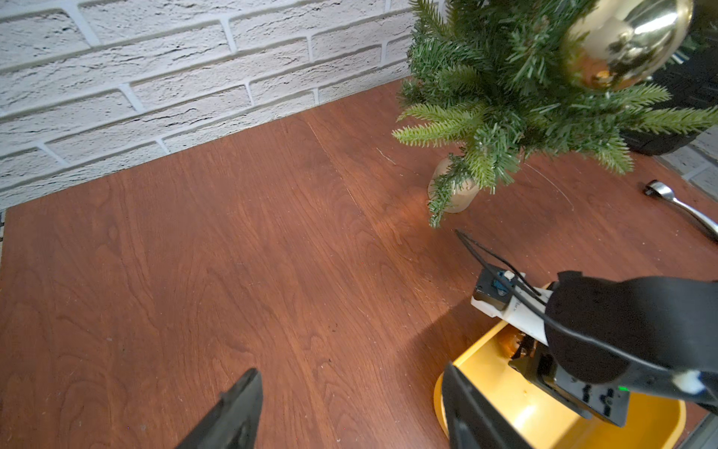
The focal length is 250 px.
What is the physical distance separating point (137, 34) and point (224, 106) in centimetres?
14.0

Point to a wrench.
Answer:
(663,190)

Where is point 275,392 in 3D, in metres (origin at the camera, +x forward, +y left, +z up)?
(0.305, 0.094, -0.183)

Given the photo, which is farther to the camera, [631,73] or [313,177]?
[313,177]

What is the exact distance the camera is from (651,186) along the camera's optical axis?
1.468 ft

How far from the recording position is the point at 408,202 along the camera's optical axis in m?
0.434

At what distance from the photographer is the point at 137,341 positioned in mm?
322

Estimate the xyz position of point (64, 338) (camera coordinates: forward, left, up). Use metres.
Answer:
(0.321, 0.370, -0.128)

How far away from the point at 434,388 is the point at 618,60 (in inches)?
12.93

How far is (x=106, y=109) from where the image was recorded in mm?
389

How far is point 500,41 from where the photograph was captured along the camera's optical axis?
9.71 inches

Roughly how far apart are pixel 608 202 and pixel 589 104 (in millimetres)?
392

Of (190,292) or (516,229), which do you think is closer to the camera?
(190,292)

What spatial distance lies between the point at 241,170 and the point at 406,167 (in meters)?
0.299

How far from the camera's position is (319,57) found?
49.0cm

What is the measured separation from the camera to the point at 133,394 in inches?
11.72

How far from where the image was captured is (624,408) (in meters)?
0.210

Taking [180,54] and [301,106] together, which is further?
[301,106]
